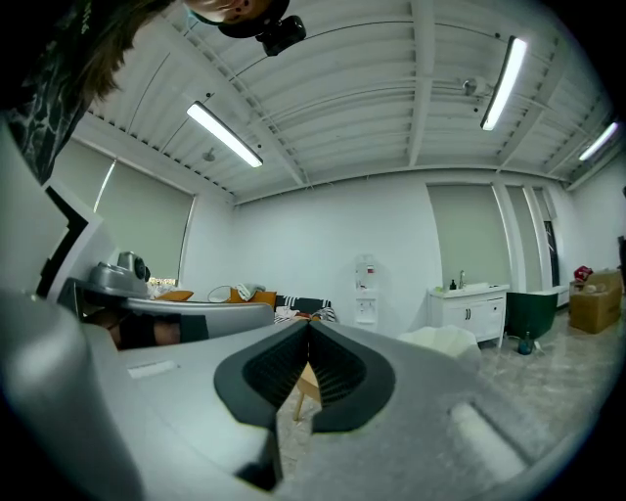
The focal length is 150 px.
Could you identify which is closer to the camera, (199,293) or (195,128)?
(195,128)

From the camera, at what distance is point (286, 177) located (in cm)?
269.3

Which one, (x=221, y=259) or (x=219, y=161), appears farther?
(x=221, y=259)

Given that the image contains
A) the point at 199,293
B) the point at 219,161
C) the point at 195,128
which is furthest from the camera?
the point at 199,293

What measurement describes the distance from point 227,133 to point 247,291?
2.279 meters

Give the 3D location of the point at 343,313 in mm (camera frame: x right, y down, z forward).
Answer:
(505, 1000, 2071)

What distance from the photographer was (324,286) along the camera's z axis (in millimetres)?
2265

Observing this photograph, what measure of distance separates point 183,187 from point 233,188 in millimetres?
1070

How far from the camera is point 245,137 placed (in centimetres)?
171.5

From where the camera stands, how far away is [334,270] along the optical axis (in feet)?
7.400

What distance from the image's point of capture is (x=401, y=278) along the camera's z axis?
6.105ft

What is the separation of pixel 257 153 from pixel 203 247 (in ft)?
6.847

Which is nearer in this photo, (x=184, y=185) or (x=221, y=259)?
(x=184, y=185)

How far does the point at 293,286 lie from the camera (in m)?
2.454

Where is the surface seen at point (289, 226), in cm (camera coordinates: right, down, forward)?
(-39.3, -38.2, 271.6)

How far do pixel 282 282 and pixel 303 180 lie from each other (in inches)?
74.15

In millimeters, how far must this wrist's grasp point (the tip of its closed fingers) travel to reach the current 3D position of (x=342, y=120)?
2179

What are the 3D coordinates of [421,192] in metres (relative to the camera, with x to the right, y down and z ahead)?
(1.762, -0.869, 1.943)

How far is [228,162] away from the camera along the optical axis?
2.209 m

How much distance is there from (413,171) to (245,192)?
346.3cm

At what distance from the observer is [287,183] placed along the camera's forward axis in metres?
2.736

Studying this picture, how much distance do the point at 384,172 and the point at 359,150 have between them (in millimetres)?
629

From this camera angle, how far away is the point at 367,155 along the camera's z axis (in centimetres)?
202.6

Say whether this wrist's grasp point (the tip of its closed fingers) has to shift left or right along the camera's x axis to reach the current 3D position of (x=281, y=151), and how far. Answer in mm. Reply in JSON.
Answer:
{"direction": "left", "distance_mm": 410}

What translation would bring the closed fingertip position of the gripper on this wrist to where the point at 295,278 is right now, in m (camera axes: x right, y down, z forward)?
(-0.235, 0.483, 2.365)

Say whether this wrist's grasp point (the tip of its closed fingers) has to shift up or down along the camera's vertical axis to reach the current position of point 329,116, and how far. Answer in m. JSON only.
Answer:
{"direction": "up", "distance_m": 1.640}

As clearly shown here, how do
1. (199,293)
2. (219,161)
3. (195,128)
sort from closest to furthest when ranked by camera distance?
(195,128), (219,161), (199,293)
